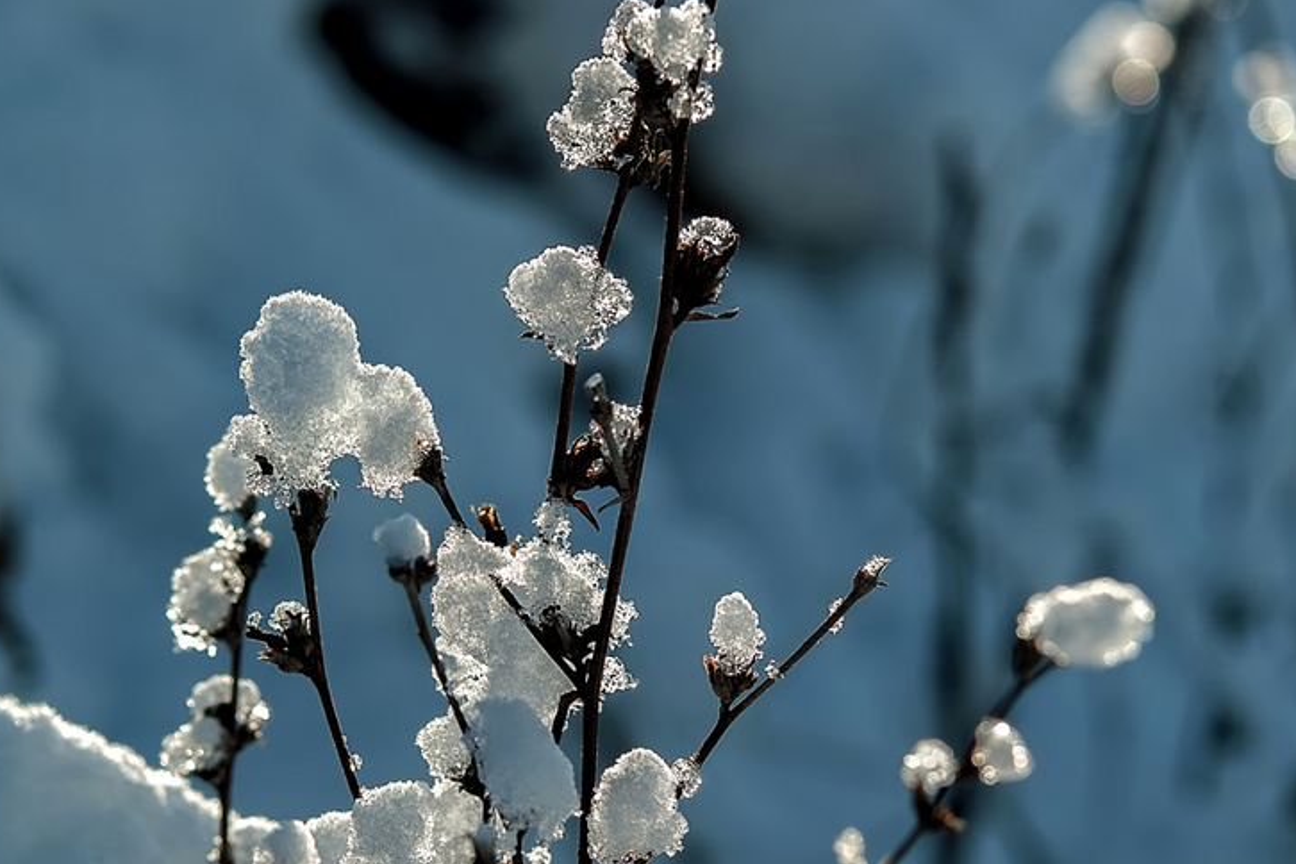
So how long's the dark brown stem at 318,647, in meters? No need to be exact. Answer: 0.03m.
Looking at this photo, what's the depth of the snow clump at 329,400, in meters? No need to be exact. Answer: 0.23m.
